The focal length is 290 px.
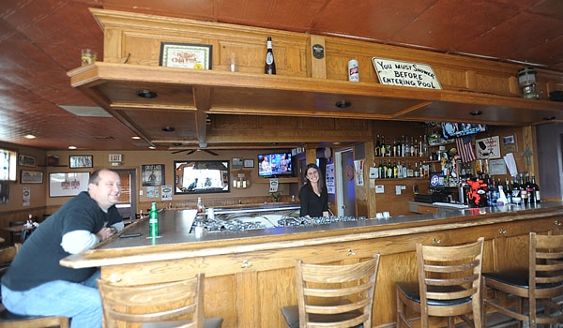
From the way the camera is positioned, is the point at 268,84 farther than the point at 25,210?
No

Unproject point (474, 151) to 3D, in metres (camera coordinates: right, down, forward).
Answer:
(2.93, -0.19, 4.33)

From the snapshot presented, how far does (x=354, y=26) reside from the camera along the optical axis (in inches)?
84.0

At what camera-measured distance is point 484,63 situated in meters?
2.89

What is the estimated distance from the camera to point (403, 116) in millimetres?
3039

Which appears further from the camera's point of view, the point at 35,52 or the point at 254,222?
the point at 254,222

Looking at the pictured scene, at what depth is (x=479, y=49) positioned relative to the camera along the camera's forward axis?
2631 mm

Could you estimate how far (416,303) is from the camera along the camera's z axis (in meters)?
1.87

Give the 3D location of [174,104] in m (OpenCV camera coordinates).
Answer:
(-0.87, -0.49, 2.34)

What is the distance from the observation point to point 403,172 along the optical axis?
503 cm

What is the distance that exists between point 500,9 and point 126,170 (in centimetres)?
803

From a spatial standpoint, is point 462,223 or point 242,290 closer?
point 242,290

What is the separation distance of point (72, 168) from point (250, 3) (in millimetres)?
7752

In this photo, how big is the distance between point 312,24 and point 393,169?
358 centimetres

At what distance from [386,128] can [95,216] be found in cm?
459

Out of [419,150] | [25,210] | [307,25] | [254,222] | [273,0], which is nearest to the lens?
[273,0]

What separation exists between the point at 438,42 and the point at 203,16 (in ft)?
6.44

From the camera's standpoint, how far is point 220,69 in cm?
209

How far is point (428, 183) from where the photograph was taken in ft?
16.8

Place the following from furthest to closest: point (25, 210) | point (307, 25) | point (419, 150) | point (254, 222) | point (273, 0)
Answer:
point (25, 210), point (419, 150), point (254, 222), point (307, 25), point (273, 0)

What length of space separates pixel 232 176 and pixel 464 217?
20.4ft

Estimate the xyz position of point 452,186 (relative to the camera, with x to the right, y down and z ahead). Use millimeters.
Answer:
(2751, 354, 4578)

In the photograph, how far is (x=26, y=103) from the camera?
344cm
